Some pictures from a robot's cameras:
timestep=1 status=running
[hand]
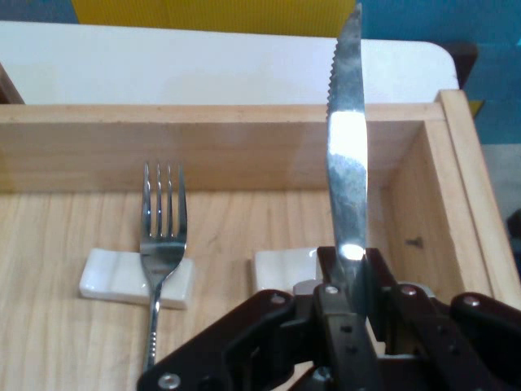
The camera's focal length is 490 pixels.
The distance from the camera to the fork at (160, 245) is 13.6 in.
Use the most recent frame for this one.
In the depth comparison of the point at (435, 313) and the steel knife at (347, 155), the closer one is the point at (435, 313).
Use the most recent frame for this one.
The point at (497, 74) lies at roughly 37.6 in from the camera.
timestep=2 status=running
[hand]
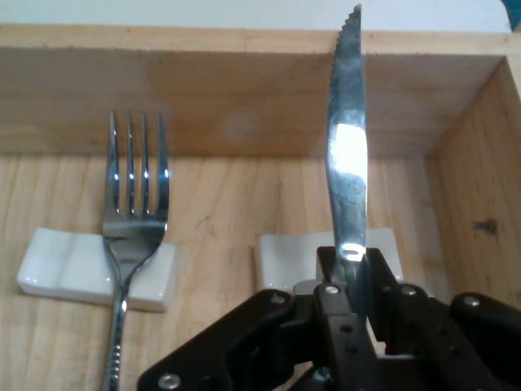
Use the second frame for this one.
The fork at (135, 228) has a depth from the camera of 9.8 in.
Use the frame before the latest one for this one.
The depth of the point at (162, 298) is 13.3 in.
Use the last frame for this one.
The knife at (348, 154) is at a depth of 7.1 in.
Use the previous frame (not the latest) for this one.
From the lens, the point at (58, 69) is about 19.3 in away.
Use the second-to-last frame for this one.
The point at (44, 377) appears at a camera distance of 12.8 in.
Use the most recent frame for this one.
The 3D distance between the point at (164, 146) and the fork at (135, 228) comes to 1.9 in.
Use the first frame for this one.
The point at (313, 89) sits 19.1 in from the camera.
